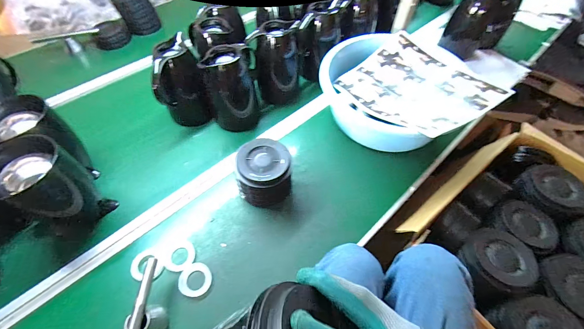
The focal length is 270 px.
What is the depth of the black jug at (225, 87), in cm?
69.1
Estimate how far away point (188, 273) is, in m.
0.51
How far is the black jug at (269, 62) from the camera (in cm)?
74.7
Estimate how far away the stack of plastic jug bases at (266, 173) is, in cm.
59.1
